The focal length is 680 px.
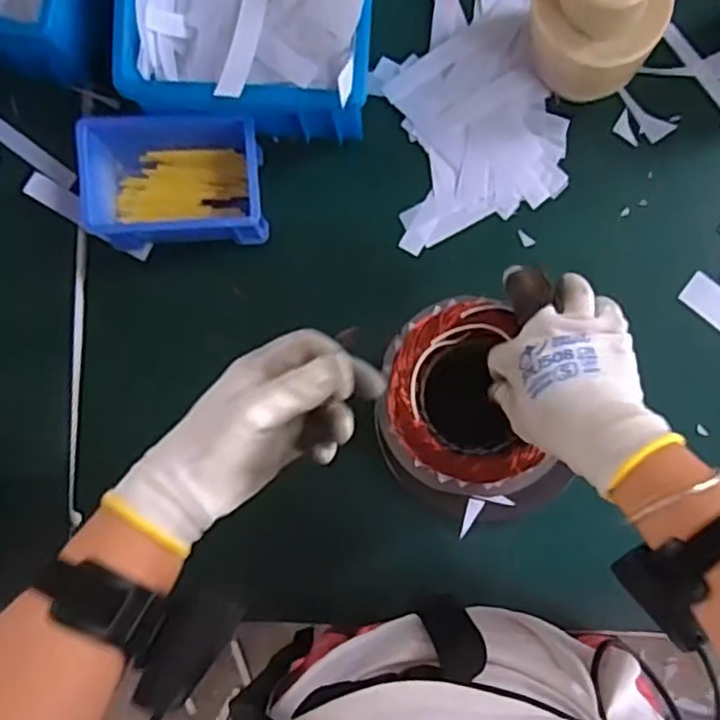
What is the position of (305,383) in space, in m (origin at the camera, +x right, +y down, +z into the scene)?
(-0.028, 0.016, 0.384)

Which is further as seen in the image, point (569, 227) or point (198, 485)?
point (569, 227)

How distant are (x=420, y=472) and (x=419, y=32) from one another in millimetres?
426

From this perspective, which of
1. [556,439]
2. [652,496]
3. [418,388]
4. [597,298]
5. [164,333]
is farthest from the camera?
[164,333]

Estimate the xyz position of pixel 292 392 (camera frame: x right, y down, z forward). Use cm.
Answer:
(-3.5, 2.1, 38.1)

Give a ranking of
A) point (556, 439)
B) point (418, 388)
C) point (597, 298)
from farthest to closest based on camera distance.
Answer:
point (418, 388)
point (597, 298)
point (556, 439)

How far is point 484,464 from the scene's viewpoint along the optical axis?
0.480 meters

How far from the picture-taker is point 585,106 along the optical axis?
0.665 m

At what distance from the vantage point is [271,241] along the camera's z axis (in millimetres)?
685

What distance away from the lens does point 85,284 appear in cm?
68.0

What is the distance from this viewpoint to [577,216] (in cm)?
64.9

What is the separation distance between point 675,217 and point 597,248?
0.080 m

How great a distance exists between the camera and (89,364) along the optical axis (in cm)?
67.4

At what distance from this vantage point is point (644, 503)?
35.5 centimetres

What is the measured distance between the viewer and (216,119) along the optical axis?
0.640 m

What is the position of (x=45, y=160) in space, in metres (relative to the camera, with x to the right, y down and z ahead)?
(-0.273, -0.168, 0.692)

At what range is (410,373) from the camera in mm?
490

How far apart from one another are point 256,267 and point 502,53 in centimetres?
29.9

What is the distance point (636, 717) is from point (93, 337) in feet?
1.848

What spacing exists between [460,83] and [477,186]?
0.094 metres

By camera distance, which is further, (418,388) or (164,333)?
(164,333)

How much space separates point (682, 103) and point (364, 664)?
0.581 metres

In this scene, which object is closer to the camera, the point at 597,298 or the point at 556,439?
the point at 556,439
